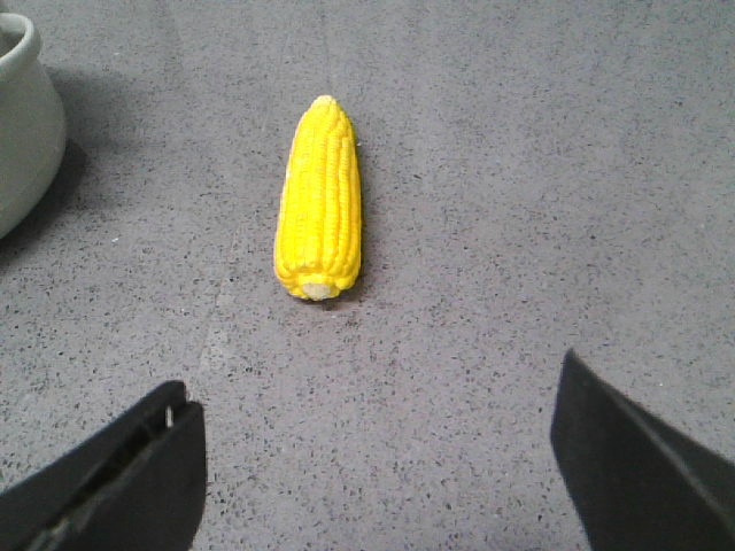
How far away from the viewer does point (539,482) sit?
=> 276 millimetres
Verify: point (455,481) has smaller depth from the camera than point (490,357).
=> yes
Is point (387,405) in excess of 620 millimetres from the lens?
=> no
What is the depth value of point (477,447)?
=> 287 millimetres
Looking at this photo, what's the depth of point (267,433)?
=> 294 millimetres
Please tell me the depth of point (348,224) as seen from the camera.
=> 334 millimetres
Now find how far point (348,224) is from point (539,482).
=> 170 millimetres
